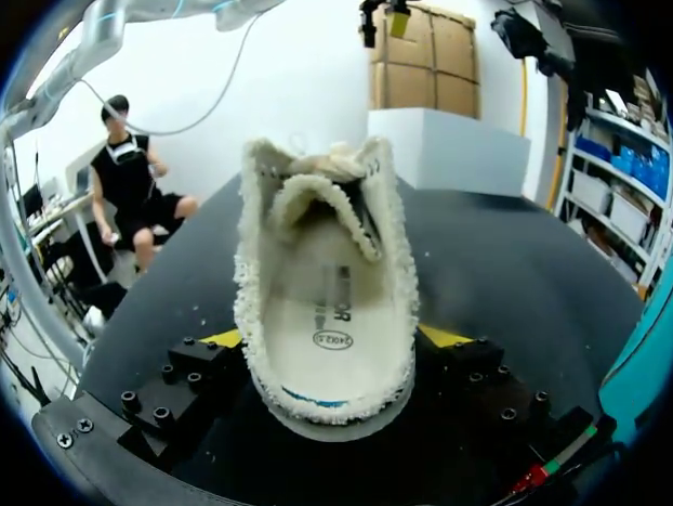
Do you think the spot at (338, 284) or the spot at (202, 284) is closer to the camera? Answer in JSON.
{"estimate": "spot at (338, 284)"}
Looking at this photo, what's the depth of the spot at (446, 133), in centimeters? Answer in JSON.
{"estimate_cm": 31.3}
What's the spatial distance between the spot at (338, 284) and the spot at (329, 63), in centimeters? Answer in JSON.
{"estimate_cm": 157.0}
What's the depth to the spot at (311, 387), in centimeters? Answer in JSON.
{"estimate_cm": 7.2}
